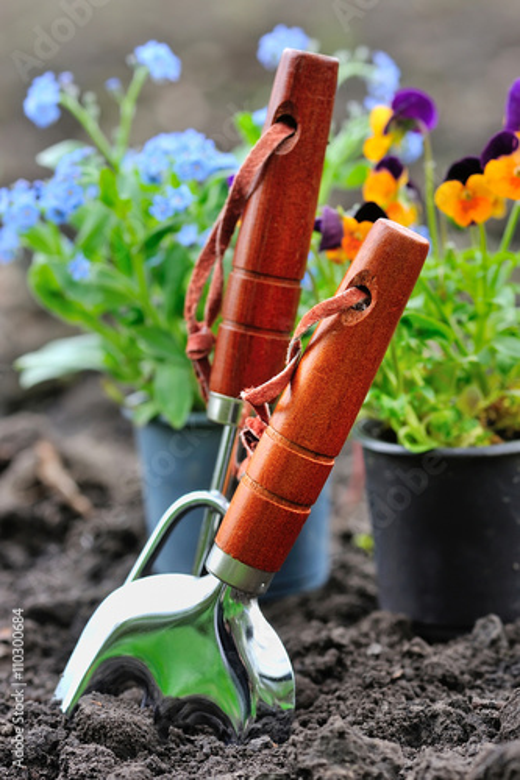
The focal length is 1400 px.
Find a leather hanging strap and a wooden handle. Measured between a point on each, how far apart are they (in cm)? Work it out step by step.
Leather hanging strap: pixel (219, 247), depth ≈ 52.6 cm
Wooden handle: pixel (322, 404), depth ≈ 47.0 cm
Difference in the image plane ≈ 6.9 cm
Depth difference = 52.6 - 47.0 = 5.6 cm
Straight-line distance = sqrt(difference in the image plane^2 + depth difference^2) = sqrt(6.9^2 + 5.6^2) = 8.9 cm
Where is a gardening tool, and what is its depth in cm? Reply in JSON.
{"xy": [267, 256], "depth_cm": 51.0}
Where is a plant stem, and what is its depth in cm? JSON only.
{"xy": [431, 195], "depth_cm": 58.5}
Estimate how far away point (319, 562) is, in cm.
69.9
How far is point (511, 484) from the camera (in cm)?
58.0
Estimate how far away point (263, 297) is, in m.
0.513
